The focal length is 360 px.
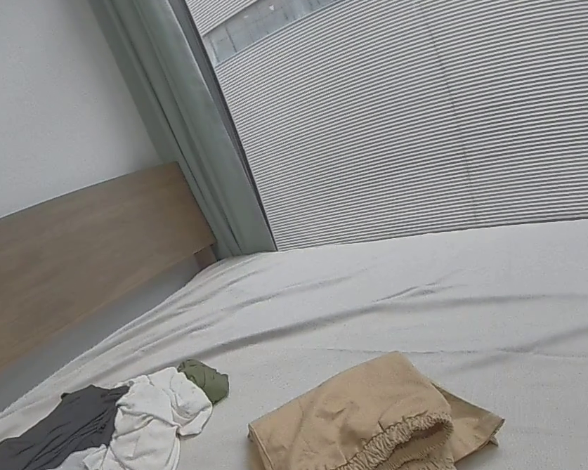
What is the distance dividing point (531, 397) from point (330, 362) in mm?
305

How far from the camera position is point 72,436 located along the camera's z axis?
46.7 centimetres

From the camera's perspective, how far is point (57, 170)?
3.667 feet

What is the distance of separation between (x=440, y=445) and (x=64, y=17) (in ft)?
5.85

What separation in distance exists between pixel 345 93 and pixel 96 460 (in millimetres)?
1275

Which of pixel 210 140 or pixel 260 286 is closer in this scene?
pixel 260 286

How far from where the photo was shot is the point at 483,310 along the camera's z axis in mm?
609

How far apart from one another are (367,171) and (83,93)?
3.598 feet

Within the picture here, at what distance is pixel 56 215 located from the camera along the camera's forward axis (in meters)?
1.01

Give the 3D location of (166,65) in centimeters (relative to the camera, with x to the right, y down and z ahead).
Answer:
(-44.9, -66.6, 133.1)

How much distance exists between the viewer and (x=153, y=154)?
5.017 ft

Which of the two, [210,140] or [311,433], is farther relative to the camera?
[210,140]

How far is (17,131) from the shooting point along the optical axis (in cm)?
101.3

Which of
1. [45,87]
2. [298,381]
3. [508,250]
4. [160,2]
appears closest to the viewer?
[298,381]

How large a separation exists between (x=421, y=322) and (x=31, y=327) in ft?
3.27

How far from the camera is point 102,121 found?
1333mm

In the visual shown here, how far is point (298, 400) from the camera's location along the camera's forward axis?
46.0 centimetres

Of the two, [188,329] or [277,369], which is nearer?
[277,369]

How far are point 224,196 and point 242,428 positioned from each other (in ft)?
3.60

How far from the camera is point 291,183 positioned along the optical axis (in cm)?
144.6

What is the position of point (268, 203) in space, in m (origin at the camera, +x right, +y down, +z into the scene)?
(-0.100, -0.129, 1.513)

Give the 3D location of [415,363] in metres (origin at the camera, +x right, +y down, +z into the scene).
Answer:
(0.185, 0.178, 0.515)

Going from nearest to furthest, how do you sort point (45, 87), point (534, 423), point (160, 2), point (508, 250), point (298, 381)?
point (534, 423) < point (298, 381) < point (508, 250) < point (45, 87) < point (160, 2)
